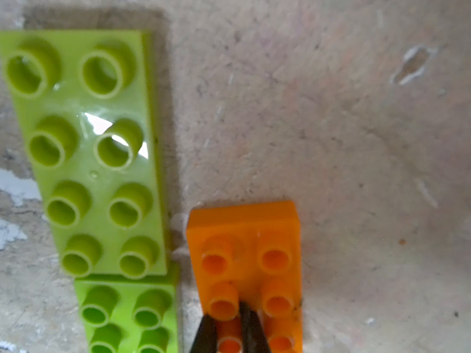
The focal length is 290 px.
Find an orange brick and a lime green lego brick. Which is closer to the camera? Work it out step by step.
Orange brick: at (244, 241), depth ≈ 8.4 cm
Lime green lego brick: at (79, 75), depth ≈ 6.2 cm
Comparison: 6.2 < 8.4
Answer: lime green lego brick
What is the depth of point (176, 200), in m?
0.089
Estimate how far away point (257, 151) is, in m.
0.082
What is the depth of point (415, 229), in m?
0.091
